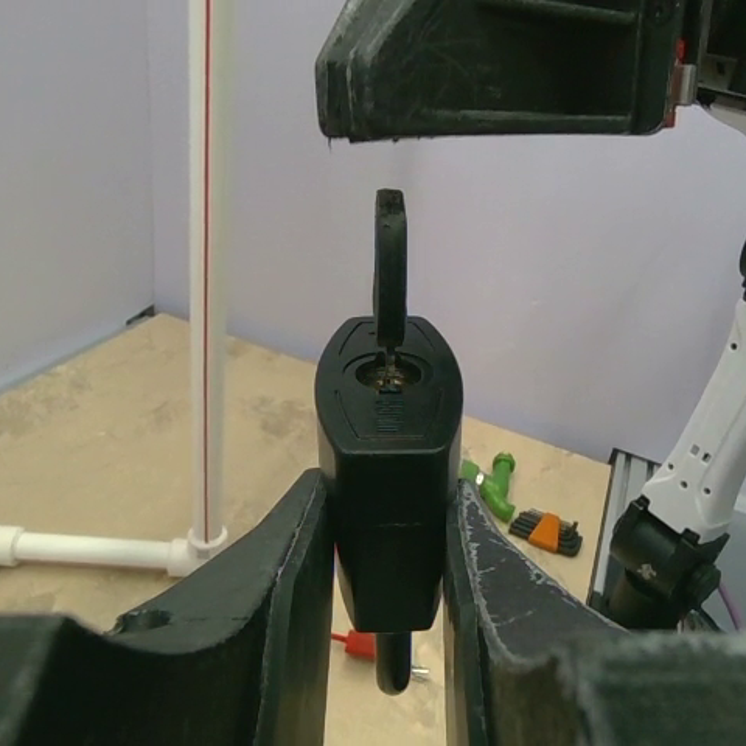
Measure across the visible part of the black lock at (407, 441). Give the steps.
True size ≈ 2.4 cm
Opposite edges: (319, 441), (459, 441)
Size in the image = 459 − 319 = 140 px
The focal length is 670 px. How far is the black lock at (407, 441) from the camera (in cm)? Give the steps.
Distance = focal length × true size ÷ size in the image = 670 × 2.4 ÷ 140 = 11.5 cm
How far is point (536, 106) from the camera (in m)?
0.138
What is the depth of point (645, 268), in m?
0.786
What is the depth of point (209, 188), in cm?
42.2
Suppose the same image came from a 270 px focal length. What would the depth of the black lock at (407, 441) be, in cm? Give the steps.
Distance = focal length × true size ÷ size in the image = 270 × 2.4 ÷ 140 = 4.6 cm
